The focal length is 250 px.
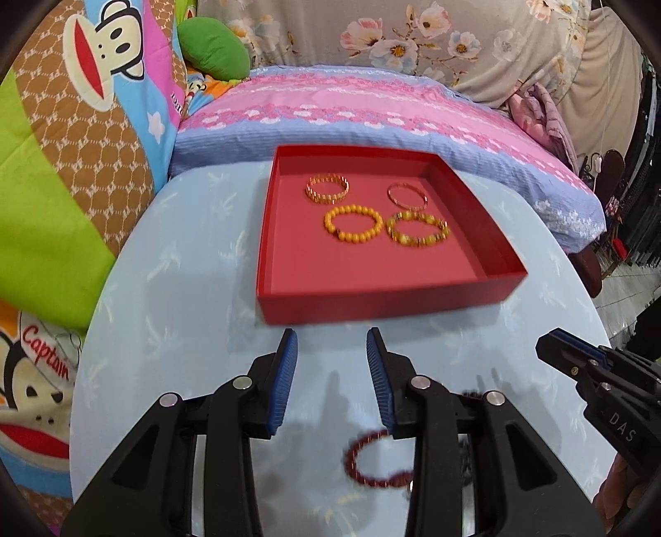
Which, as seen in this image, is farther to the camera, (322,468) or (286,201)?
(286,201)

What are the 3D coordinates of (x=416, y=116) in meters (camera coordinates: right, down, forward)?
(0.209, -0.368, 0.513)

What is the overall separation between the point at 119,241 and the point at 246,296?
21.1cm

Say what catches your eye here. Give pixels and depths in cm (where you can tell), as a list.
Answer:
- bench [173, 264]: 23.5 cm
- red tray [388, 304]: 18.8 cm
- dark red beaded bracelet [378, 461]

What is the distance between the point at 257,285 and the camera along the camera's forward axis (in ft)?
0.550

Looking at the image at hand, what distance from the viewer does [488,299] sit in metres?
0.212

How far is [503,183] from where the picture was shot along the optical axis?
44.3cm

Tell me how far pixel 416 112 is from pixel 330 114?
0.837 feet

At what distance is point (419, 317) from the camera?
21.5 cm

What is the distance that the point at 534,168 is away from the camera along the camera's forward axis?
45.4 cm

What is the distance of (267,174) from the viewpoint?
354 millimetres

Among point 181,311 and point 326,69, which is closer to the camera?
point 181,311

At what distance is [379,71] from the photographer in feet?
2.823

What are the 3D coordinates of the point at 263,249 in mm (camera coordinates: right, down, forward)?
(-53, -15, 198)

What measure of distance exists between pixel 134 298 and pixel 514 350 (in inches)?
15.26

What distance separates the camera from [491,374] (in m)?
0.180

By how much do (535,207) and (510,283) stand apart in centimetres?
45.4

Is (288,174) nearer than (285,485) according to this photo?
No
